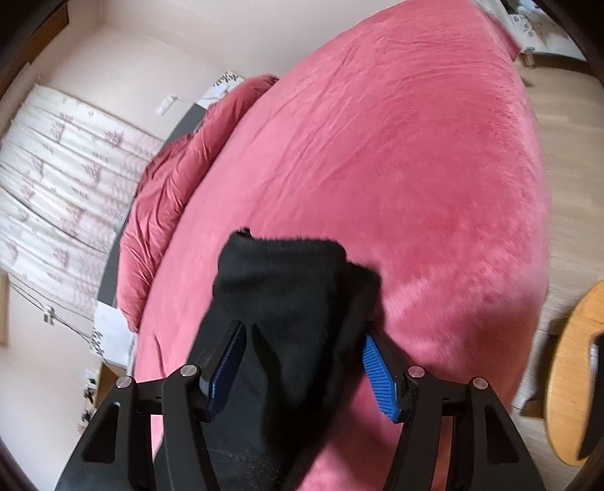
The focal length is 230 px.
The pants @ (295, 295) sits 12.0 centimeters from the camera.
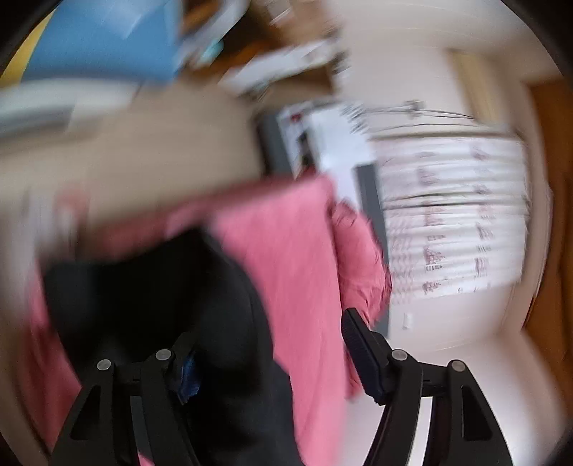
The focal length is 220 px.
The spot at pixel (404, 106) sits 145.7 centimeters from the camera.
